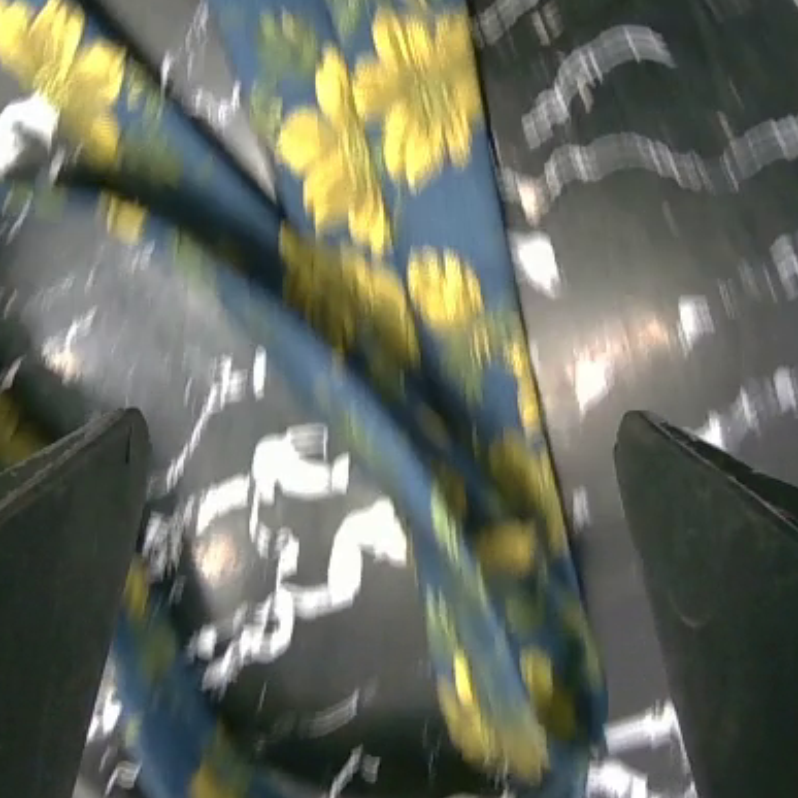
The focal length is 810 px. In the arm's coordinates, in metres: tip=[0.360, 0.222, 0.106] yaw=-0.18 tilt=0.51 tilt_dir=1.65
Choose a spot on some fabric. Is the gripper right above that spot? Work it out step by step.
Fabric: at (370, 279)
Where the gripper would land: (428, 271)
Error right in the picture ≈ -0.018 m
Error up in the picture ≈ -0.004 m
Picture right, in the arm's axes = (cos(yaw), sin(yaw)) = (cos(-0.18), sin(-0.18)) = (0.984, -0.179)
Picture up, in the arm's axes = (-sin(yaw), cos(yaw)) = (0.179, 0.984)
Move = error right × picture right + error up × picture up = -0.018 × (0.984, -0.179) + (-0.004) × (0.179, 0.984) = (-0.018, -0.001) m
Goal = tip + move = (0.360, 0.222) + (-0.018, -0.001) = (0.342, 0.221) m
Length of the move = √((-0.018)² + (-0.001)²) = 0.018 m
Lined up (within 0.02 m)? 0.018 < 0.02, so yes
